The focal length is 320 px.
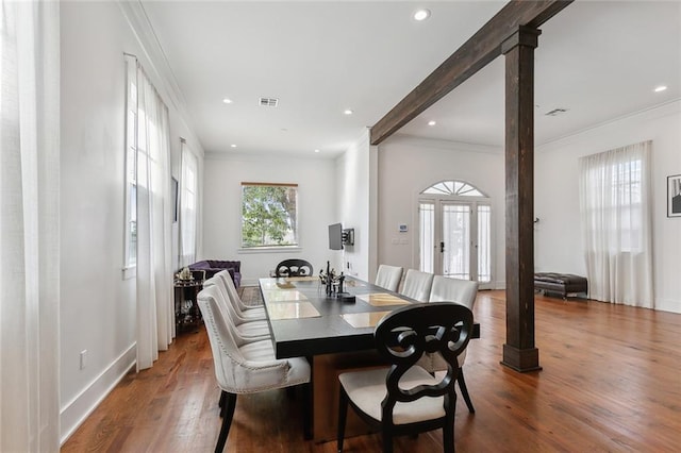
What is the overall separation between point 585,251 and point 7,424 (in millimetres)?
7868

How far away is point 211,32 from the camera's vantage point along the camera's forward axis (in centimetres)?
319

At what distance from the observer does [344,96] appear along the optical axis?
4.69 m

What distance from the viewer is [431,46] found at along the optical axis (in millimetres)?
3447

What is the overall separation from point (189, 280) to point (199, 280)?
13cm

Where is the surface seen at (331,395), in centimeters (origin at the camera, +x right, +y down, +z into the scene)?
(-5, 100, 191)

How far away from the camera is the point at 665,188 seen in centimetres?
518

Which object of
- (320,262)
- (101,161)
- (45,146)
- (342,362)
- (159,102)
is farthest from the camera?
(320,262)

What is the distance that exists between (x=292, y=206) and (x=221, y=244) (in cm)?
195

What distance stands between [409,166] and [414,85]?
2.48 metres

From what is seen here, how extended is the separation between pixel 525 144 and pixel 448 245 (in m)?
4.41

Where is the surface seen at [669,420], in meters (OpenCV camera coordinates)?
(2.16, 1.28, 2.12)

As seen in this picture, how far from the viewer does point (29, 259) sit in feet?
4.75

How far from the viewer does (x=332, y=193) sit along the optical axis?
28.1 feet

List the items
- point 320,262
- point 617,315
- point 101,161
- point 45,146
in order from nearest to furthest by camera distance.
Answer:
1. point 45,146
2. point 101,161
3. point 617,315
4. point 320,262

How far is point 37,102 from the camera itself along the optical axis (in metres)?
1.49

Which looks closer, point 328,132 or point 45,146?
point 45,146

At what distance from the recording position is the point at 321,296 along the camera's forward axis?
2.69 metres

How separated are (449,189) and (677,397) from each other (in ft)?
16.9

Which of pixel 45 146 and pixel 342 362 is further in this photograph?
pixel 342 362

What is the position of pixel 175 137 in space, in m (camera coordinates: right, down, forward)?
(-2.41, -1.30, 4.70)

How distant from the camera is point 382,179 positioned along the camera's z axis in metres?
6.53

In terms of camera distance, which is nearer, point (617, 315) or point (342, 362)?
point (342, 362)
